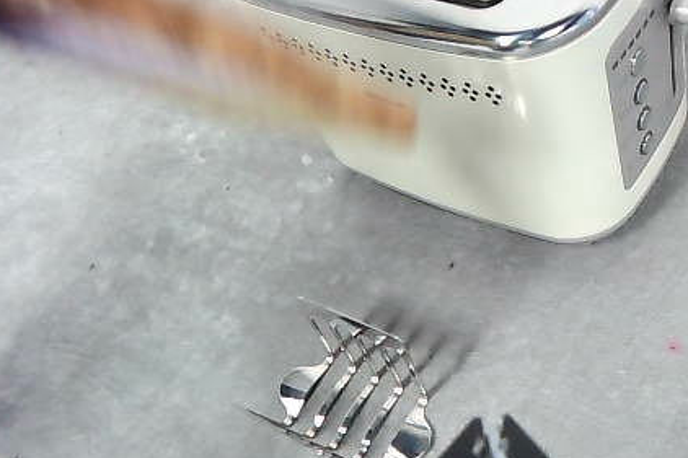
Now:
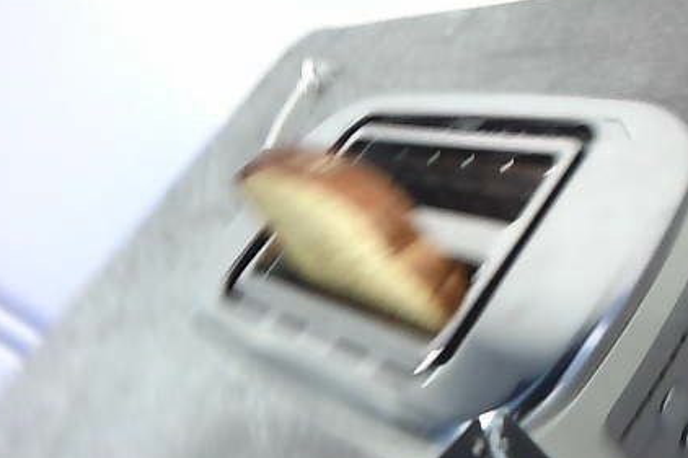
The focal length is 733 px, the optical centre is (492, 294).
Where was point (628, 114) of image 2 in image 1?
out of view
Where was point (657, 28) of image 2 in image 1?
out of view
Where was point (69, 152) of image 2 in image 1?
out of view
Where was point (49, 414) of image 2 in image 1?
out of view
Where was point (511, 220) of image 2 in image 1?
out of view
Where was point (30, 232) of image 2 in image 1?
out of view
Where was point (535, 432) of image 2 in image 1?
[572, 40]
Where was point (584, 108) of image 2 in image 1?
out of view
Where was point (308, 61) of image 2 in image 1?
out of view
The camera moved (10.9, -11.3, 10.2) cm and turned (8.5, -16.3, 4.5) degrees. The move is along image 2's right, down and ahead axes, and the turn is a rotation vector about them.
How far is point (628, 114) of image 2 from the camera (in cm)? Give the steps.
Same point in image 1: out of view, so can't triangulate
Depth by eye ≈ 27.0 cm
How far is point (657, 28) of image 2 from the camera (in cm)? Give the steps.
Same point in image 1: out of view, so can't triangulate
Depth by eye ≈ 60.7 cm
